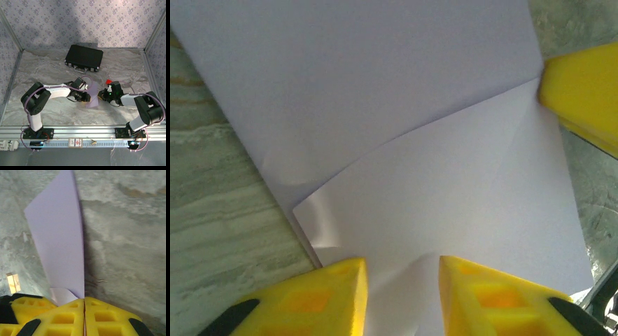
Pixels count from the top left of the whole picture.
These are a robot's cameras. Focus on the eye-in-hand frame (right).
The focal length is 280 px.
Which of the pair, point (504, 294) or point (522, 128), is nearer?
point (504, 294)

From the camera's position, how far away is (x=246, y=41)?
0.196 ft

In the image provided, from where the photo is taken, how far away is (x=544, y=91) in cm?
10.1

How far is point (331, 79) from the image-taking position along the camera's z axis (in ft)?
0.237

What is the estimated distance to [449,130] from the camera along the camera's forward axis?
0.099m

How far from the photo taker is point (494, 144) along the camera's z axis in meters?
0.113

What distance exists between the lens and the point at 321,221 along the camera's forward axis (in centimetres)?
8.1

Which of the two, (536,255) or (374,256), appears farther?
(536,255)

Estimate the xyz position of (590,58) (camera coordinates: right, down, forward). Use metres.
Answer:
(0.061, -0.035, 0.085)

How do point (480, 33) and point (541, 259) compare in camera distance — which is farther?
point (541, 259)

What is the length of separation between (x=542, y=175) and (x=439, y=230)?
2.40 inches

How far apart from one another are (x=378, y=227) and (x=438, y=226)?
0.088 ft

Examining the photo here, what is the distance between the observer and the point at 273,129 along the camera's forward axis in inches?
2.65

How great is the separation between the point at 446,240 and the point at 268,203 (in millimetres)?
69

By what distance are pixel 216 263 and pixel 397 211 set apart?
5.4 centimetres

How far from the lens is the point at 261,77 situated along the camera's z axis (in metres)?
0.063

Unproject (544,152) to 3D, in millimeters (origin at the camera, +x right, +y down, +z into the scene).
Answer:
(69, -7, 128)
